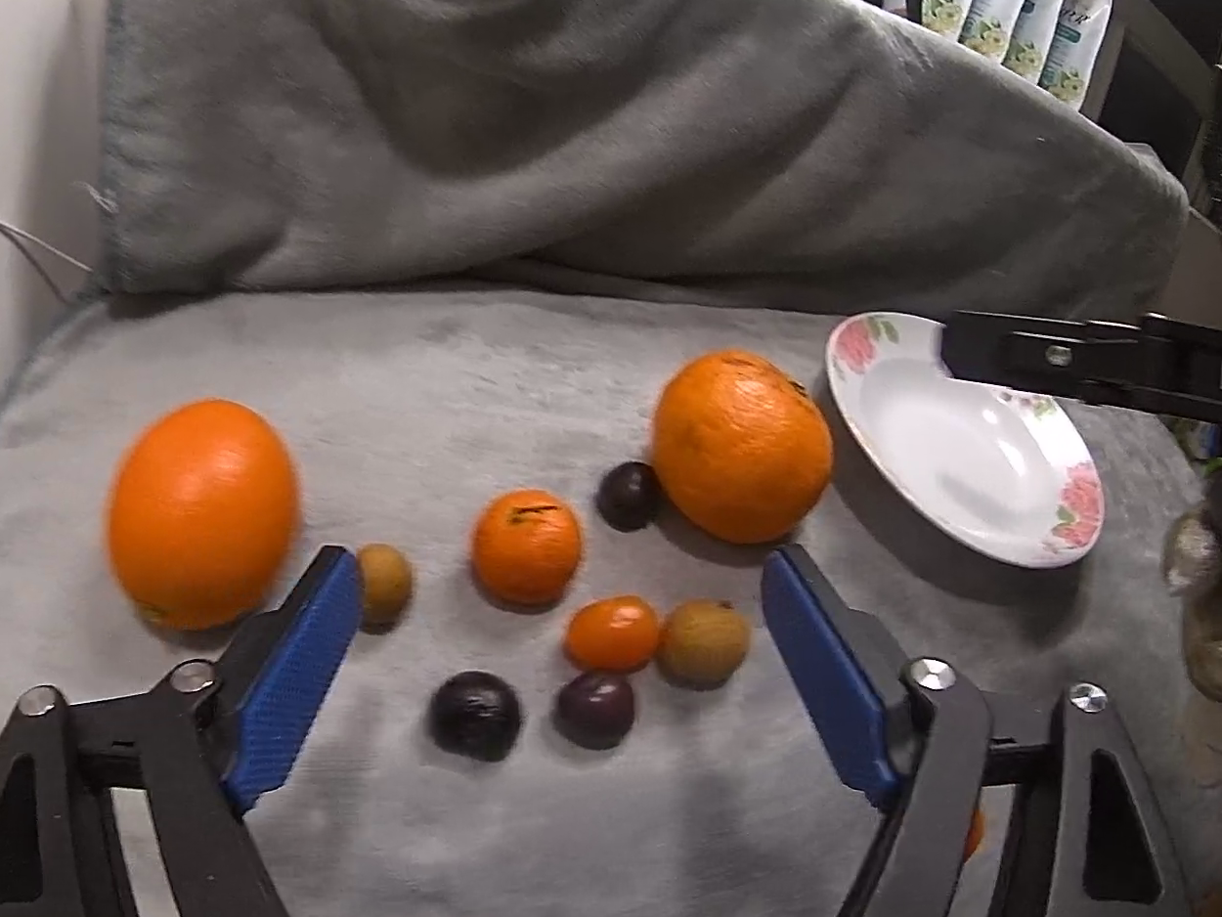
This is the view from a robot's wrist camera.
1. If the arm must approach the smooth orange located at [201, 513] from the side without crossing over the kumquat in the image, should it come from the right or left?
left
2. The gripper is over the smooth orange located at [201, 513] and must go to the kumquat. Which way across the image should it move, left or right?
right
3. If only the right half of the picture were blacked out, would the flowered plate located at [955, 465] be mostly blacked out too?
yes
